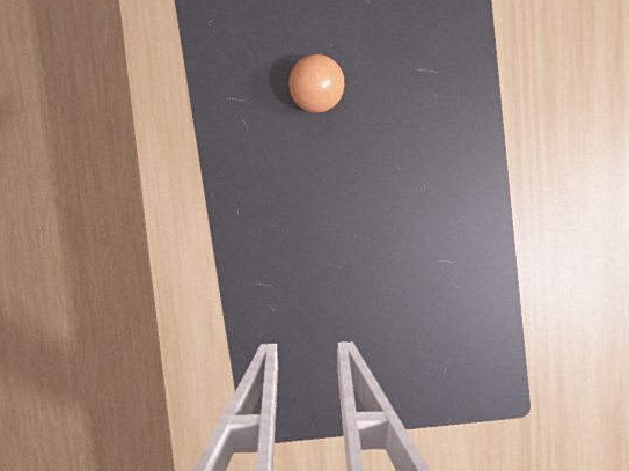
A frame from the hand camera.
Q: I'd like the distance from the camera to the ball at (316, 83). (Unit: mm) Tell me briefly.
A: In camera coordinates, the ball at (316, 83) has a depth of 320 mm.
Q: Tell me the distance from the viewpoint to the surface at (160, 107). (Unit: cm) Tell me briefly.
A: The surface at (160, 107) is at a depth of 37 cm.
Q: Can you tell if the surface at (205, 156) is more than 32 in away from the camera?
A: No
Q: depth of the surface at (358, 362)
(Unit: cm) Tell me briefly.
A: Along the camera's viewing axis, the surface at (358, 362) is 10 cm out.
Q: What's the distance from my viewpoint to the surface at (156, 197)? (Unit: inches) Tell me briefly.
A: The surface at (156, 197) sits 15 in from the camera.
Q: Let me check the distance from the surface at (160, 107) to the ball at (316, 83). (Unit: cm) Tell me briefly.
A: From the surface at (160, 107) to the ball at (316, 83) it is 14 cm.
